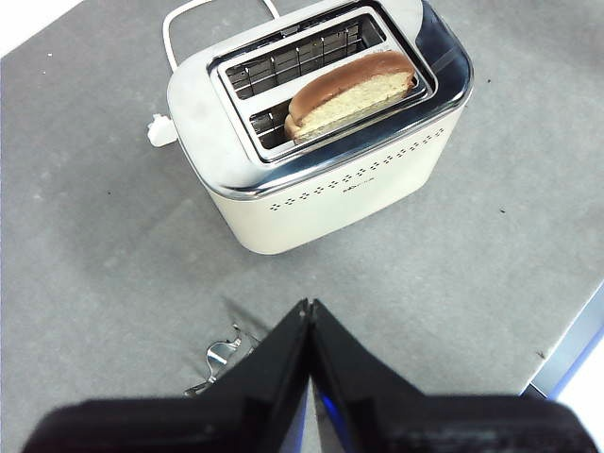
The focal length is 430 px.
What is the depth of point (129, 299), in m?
0.484
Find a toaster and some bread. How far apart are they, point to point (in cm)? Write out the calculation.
Toaster: at (281, 192), depth: about 33.9 cm
Bread: at (360, 87), depth: about 31.3 cm
Difference across the image: about 9.5 cm
Depth difference = 33.9 - 31.3 = 2.6 cm
Distance = sqrt(difference across the image^2 + depth difference^2) = sqrt(9.5^2 + 2.6^2) = 9.8 cm
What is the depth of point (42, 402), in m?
0.449
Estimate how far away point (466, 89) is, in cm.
35.7
